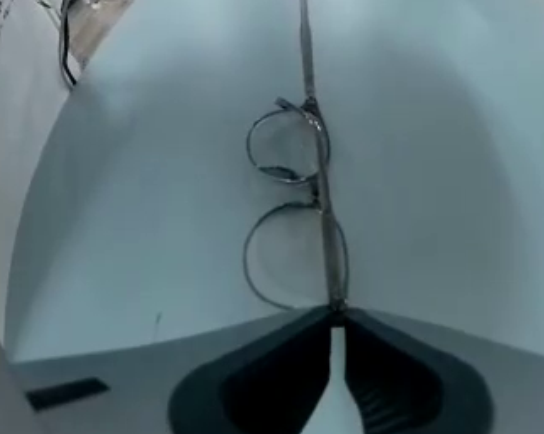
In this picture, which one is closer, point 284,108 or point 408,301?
point 408,301

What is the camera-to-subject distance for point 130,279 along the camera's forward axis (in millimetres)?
158

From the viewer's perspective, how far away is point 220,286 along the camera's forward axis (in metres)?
0.146

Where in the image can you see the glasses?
(304, 208)

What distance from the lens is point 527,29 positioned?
0.176 m

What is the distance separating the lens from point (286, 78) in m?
0.191

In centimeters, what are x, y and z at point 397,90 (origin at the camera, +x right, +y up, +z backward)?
(9.6, 10.1, -16.9)

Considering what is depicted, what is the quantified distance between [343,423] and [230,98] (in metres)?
0.224

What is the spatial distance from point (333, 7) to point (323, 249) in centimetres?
27.1

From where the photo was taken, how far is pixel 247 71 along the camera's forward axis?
0.662ft

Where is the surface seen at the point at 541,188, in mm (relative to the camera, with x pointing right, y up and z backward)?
(191, 16, -118)

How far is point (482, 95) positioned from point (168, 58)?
0.993ft

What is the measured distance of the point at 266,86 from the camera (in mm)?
191

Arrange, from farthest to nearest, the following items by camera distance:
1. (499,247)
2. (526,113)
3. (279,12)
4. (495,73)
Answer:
1. (279,12)
2. (495,73)
3. (526,113)
4. (499,247)

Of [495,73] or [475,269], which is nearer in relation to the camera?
[475,269]

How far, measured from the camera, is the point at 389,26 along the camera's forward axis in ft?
0.663

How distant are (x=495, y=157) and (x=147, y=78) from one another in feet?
1.020

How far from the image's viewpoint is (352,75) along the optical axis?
182 mm
